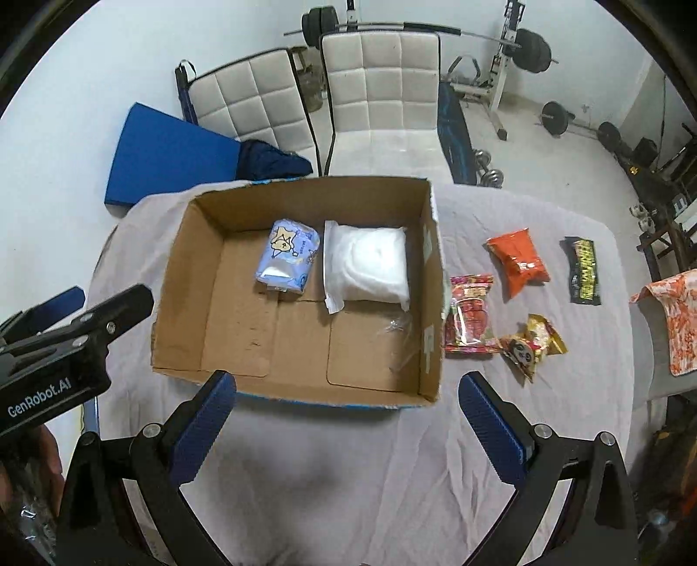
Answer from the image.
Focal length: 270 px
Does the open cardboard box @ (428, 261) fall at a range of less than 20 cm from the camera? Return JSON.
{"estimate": false}

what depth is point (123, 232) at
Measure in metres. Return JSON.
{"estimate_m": 0.447}

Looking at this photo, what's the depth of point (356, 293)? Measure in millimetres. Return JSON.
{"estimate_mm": 319}

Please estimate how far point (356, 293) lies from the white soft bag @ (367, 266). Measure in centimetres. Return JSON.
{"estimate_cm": 3.5}

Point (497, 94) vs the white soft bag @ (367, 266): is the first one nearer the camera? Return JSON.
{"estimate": false}

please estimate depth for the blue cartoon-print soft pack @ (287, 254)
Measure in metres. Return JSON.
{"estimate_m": 0.352}

